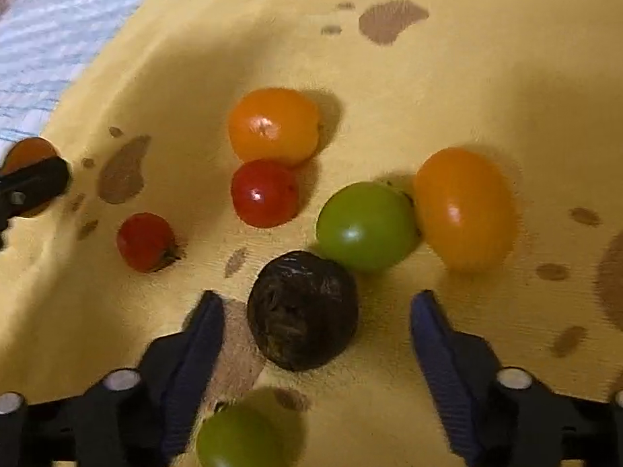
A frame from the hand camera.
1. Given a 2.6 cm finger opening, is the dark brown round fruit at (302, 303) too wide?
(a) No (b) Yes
b
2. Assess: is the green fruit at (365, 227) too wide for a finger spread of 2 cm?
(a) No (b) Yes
b
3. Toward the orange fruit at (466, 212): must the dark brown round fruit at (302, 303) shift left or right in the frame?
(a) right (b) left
a
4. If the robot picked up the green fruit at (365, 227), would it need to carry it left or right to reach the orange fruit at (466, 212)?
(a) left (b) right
b
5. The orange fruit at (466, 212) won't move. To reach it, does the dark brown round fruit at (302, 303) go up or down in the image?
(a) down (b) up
b
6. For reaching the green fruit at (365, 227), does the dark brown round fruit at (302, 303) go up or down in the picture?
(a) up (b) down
a
